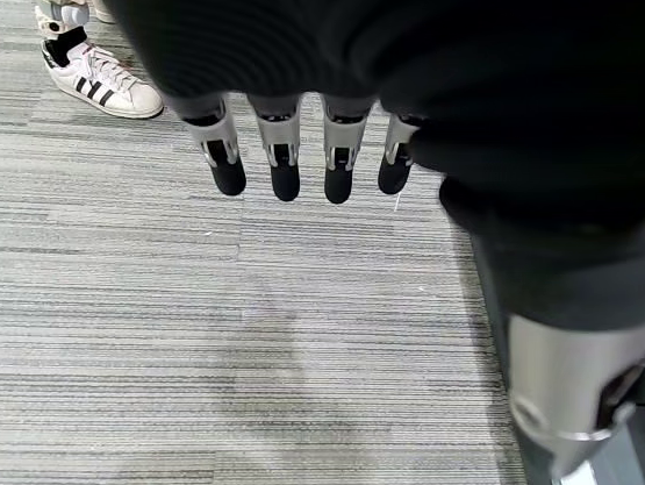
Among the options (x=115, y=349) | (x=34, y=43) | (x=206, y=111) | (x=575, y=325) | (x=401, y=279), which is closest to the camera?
(x=575, y=325)

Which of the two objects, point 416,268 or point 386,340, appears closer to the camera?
point 386,340

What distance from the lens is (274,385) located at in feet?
1.830

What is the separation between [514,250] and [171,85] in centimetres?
7.0

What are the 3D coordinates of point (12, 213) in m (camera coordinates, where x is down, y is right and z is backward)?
(-0.049, -0.551, -0.677)

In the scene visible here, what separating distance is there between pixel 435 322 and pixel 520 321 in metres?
0.570

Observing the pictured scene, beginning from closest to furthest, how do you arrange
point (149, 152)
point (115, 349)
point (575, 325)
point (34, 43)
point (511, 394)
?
point (575, 325) < point (511, 394) < point (115, 349) < point (149, 152) < point (34, 43)

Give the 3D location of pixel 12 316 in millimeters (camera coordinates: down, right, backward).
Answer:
(117, -483, -578)

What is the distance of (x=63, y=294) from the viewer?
605 millimetres

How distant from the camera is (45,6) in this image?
736 mm

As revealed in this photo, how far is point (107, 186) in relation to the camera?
728mm

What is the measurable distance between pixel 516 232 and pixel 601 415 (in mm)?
110

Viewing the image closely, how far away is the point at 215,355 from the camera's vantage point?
0.575m

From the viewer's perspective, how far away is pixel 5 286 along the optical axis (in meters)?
0.603

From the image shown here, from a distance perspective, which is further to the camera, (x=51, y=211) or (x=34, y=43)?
(x=34, y=43)

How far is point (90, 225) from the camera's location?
679 millimetres

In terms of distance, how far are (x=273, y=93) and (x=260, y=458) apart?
55.3 cm

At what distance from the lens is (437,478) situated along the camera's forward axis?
1.661 ft

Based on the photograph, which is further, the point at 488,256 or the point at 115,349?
the point at 115,349

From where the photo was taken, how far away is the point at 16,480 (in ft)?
1.520

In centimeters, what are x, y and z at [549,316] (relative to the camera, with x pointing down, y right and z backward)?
(1.4, 4.3, -6.7)

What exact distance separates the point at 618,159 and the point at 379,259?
0.660 meters

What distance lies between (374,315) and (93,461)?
464mm
